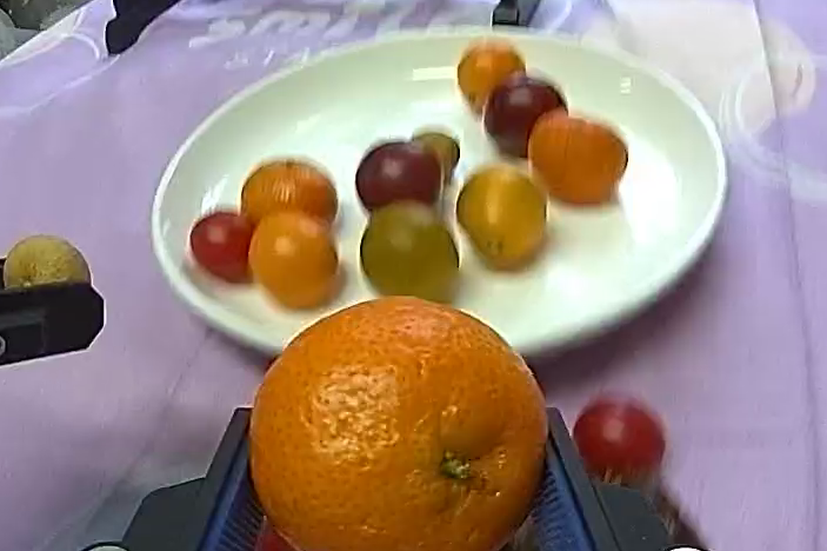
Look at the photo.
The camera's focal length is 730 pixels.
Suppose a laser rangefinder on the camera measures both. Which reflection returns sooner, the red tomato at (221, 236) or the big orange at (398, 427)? the big orange
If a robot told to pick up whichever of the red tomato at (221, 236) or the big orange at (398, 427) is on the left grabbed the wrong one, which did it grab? the big orange
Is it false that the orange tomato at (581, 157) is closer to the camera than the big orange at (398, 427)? yes
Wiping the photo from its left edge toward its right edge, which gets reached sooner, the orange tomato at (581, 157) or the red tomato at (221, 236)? the red tomato
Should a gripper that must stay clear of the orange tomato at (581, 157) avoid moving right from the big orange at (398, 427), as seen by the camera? yes
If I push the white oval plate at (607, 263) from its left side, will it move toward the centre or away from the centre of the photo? away from the centre
